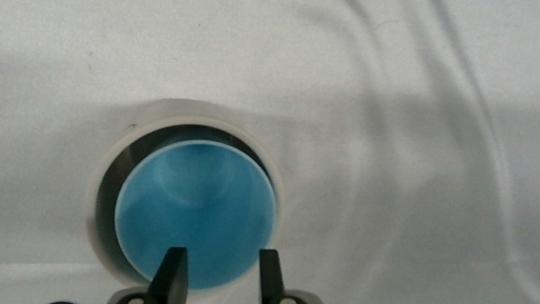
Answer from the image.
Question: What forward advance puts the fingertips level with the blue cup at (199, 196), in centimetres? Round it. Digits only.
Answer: 11

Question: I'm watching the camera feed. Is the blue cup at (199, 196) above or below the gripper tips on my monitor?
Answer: above

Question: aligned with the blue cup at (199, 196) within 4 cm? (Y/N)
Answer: Y

